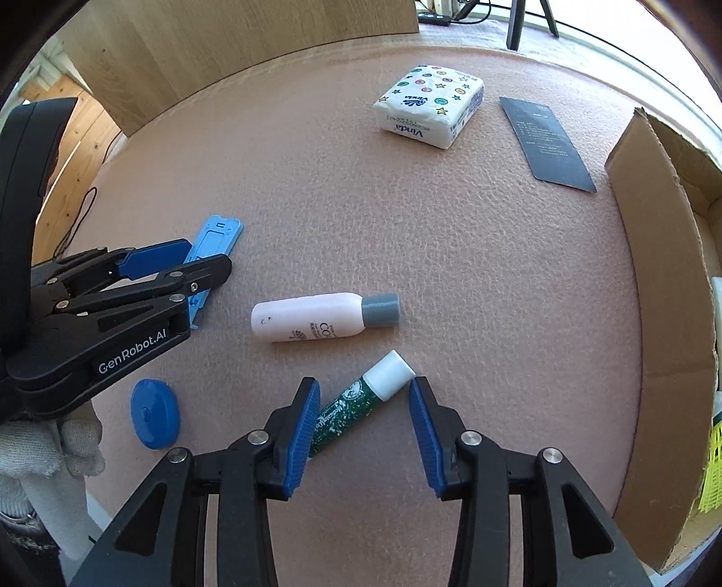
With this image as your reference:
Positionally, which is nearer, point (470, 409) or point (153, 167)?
point (470, 409)

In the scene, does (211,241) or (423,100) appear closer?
(423,100)

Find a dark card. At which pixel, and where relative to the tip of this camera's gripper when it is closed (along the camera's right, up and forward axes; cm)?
[546, 145], offset (13.1, 15.7, 1.1)

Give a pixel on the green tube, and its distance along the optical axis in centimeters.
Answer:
(361,404), 11.8 centimeters

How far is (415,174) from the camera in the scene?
15.3 cm

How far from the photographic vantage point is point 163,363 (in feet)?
0.53

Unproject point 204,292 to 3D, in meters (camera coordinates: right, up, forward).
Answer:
(-0.100, 0.013, 0.156)

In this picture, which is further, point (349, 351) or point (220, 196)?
point (220, 196)

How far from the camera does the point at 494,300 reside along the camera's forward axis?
12.7 cm

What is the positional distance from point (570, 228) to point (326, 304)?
0.15 m

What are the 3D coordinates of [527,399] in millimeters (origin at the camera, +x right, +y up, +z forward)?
(80, -42, 113)

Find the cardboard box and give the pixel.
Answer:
(654, 271)

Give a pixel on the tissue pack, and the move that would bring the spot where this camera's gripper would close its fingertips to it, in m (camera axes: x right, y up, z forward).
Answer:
[431, 106], offset (0.040, 0.161, 0.002)

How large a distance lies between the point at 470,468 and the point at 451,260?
0.10 m

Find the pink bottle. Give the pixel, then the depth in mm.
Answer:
[323,316], 124 mm

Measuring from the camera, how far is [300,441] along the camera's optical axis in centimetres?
8.2

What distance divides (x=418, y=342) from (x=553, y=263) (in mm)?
87

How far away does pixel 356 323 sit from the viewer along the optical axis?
0.12m

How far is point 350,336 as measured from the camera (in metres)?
0.14

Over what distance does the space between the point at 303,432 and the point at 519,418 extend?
0.10 meters

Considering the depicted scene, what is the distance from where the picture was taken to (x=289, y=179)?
172 mm

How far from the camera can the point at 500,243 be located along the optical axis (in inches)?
5.24

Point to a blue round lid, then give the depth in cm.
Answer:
(155,418), 13.7 cm
